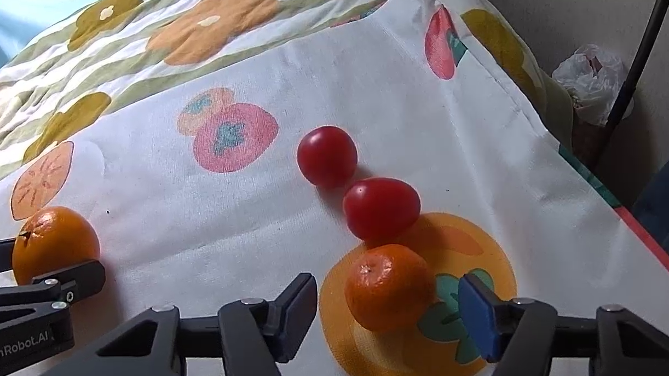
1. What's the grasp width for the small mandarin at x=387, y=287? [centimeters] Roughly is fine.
3 centimeters
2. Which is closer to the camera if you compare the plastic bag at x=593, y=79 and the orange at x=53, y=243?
the orange
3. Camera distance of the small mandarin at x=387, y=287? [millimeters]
144 millimeters
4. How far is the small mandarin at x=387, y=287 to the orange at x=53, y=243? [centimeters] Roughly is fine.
17 centimeters
